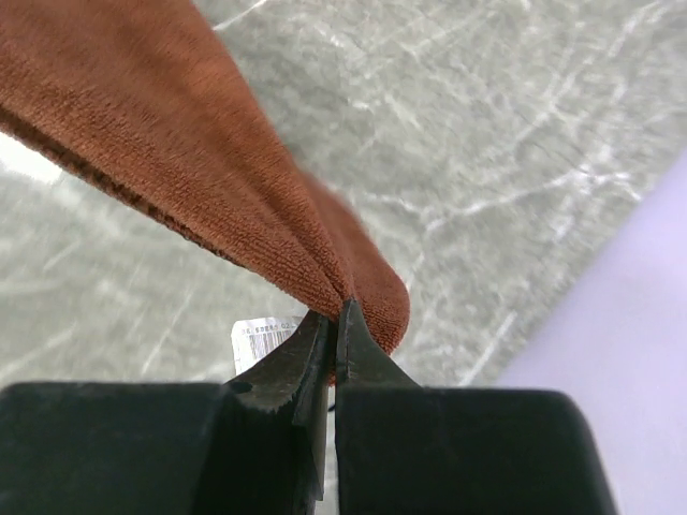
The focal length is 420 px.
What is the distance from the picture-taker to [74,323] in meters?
0.311

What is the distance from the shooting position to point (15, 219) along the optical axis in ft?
0.919

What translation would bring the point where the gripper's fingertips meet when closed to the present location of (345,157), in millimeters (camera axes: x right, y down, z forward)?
(0, -96, 185)

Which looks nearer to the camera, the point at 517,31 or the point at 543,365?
the point at 517,31

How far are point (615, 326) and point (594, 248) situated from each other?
8.3 cm

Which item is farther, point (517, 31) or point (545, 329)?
point (545, 329)

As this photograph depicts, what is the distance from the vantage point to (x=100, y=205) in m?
0.293

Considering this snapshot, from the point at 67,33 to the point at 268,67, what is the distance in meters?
0.137

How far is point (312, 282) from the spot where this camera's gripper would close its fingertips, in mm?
13

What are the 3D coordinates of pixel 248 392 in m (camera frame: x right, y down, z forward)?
(-0.017, 0.023, 0.070)

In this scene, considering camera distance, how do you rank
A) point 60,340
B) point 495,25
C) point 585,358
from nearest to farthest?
point 60,340 → point 495,25 → point 585,358

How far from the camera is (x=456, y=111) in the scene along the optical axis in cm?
35.0

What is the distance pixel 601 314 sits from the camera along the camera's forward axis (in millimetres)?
435

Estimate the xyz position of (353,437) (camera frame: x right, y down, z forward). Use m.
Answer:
(0.000, 0.014, 0.031)

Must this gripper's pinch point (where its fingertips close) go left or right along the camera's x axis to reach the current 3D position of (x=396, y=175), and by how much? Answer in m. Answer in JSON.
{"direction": "right", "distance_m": 0.043}

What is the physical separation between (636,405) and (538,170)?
0.741 ft

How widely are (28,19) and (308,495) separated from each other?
220mm

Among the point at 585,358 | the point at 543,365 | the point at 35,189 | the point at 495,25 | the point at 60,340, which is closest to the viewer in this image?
the point at 35,189

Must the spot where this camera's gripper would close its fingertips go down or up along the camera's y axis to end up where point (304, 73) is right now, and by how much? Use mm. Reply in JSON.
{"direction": "up", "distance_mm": 151}

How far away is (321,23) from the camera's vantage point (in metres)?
0.300

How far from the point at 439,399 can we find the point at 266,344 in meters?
0.120

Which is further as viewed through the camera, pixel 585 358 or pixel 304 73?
pixel 585 358

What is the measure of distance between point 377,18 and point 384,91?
0.169 ft

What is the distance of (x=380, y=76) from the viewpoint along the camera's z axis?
323 mm

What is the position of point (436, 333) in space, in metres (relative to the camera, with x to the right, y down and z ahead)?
(0.083, 0.076, 0.413)

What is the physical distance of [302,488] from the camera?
2.77 inches

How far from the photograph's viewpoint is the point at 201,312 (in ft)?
1.106
